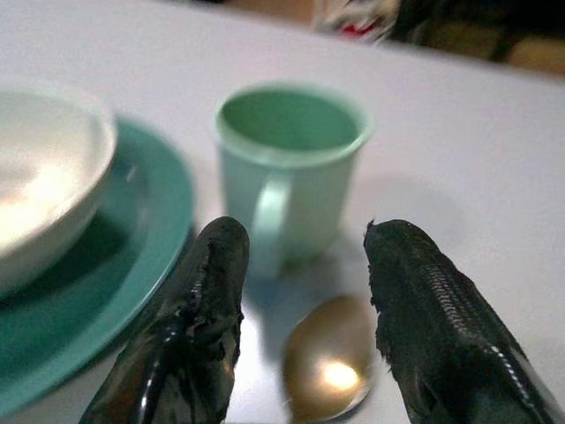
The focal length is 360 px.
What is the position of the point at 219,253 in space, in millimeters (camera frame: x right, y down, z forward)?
(-13, 10, 75)

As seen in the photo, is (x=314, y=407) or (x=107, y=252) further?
(x=107, y=252)

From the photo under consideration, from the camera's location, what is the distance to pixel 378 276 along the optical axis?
0.09 metres

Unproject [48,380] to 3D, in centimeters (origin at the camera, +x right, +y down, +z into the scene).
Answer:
(-8.8, 6.5, 13.5)

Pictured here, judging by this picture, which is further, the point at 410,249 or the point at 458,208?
the point at 458,208

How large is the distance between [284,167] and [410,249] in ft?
0.30

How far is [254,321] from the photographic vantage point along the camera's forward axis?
17.5 centimetres

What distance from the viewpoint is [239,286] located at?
0.08 m

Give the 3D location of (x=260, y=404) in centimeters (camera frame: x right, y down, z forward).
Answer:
(-0.8, 8.3, 14.9)

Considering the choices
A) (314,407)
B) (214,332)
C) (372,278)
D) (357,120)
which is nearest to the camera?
(214,332)

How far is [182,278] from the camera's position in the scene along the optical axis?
0.220 ft

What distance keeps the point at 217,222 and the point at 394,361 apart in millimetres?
52

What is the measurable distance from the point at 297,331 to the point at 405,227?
0.10 m

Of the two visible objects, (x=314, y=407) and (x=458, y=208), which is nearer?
(x=314, y=407)

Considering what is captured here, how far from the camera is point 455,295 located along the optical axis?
0.07 meters

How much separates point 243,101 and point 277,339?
0.423ft

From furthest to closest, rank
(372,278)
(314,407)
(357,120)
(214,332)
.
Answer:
1. (357,120)
2. (314,407)
3. (372,278)
4. (214,332)

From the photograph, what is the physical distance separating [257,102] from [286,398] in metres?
0.15

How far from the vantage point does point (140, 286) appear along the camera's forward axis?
0.17 m

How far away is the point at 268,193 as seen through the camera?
16.3cm

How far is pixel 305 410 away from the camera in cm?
14.7

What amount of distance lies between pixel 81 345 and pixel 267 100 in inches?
6.17

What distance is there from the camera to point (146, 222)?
210 millimetres
